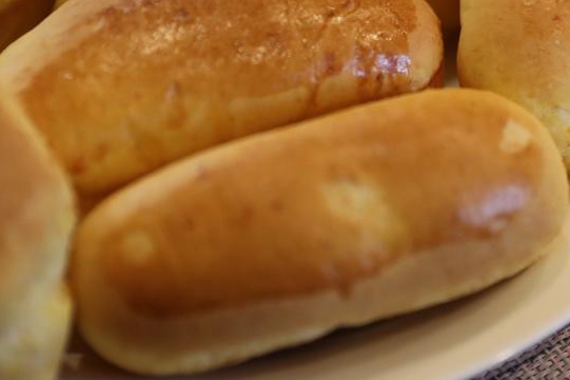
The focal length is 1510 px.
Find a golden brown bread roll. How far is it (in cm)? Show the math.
Location: (315, 232)
Edge pixels: (76, 300), (557, 157)
Size in pixels = √((557 - 76)² + (300 - 157)²) = 502 px
Actual size ≈ 11.5 cm
Depth = focal length × actual size / size in pixels = 1510 × 11.5 / 502 = 34.6 cm
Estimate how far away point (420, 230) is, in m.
0.35
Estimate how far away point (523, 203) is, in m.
0.36
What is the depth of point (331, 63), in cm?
37.6
